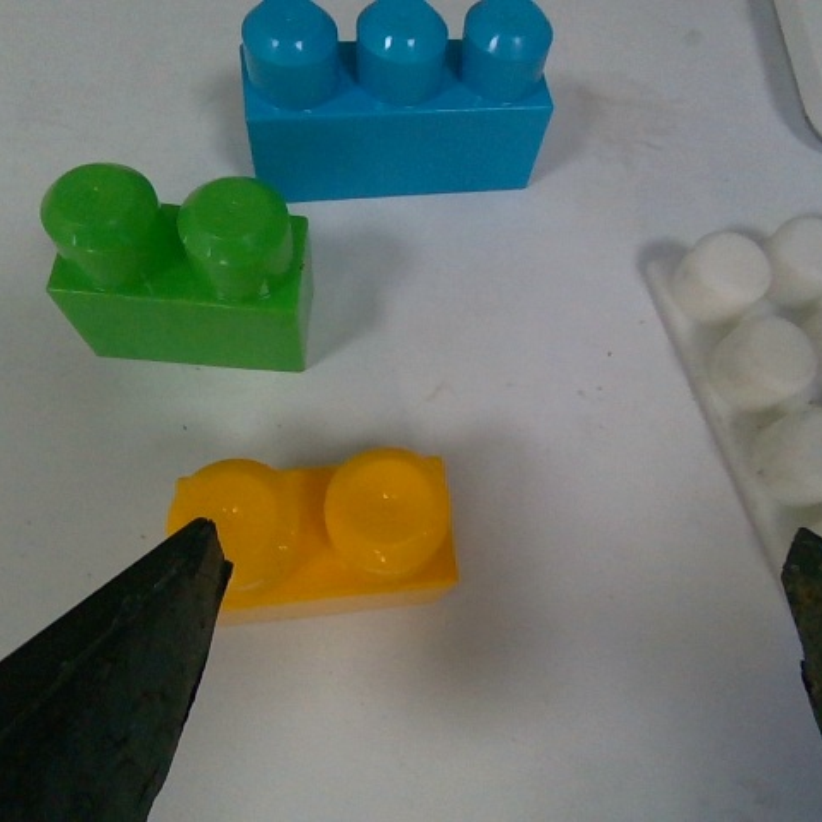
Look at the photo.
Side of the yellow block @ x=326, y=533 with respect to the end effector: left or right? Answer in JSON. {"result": "left"}
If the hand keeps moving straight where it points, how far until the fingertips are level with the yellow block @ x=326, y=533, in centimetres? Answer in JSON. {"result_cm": 4.0}
